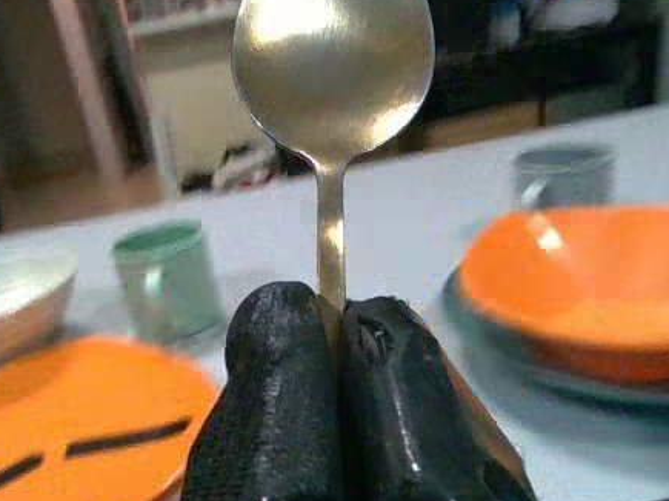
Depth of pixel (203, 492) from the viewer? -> It's about 6.0 cm away.
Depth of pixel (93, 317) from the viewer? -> It's about 55.0 cm away.
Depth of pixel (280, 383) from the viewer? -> It's about 6.8 cm away.
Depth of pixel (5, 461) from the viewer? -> It's about 36.5 cm away.
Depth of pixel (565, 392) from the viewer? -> It's about 36.8 cm away.
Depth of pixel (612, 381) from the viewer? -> It's about 34.3 cm away.
